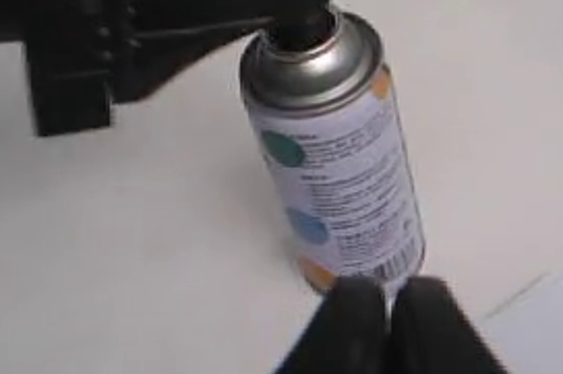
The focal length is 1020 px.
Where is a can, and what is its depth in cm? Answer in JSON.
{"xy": [317, 79], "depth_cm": 36.4}
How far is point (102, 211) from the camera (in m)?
0.531
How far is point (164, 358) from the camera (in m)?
0.465
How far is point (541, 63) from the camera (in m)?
0.552
